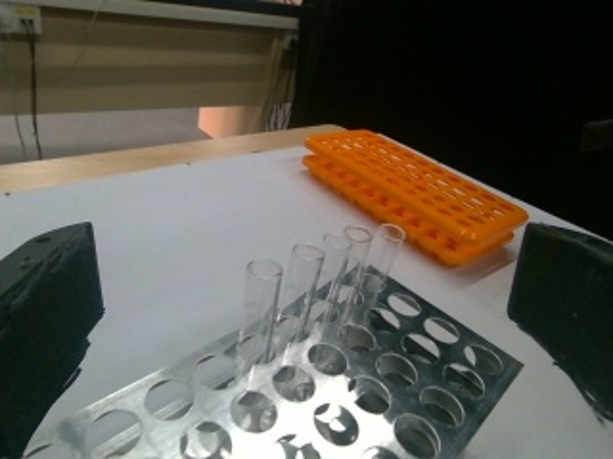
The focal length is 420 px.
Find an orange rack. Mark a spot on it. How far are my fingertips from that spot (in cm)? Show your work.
Where the fingertips would meet: at (297, 236), depth: about 11.2 cm
Orange rack: at (458, 220), depth: about 40.3 cm
Ahead = object depth - fingertip depth = 40.3 - 11.2 = 29.1 cm
Right of the fingertips: about 18.3 cm
Down from the fingertips: about -1.1 cm
Total distance = sqrt(ahead^2 + right^2 + down^2) = sqrt(29.1^2 + 18.3^2 + (-1.1)^2) = 34.4 cm
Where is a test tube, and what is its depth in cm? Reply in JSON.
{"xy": [261, 291], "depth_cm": 17.8}
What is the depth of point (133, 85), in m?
1.627
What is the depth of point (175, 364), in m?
0.177
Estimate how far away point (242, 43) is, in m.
1.783
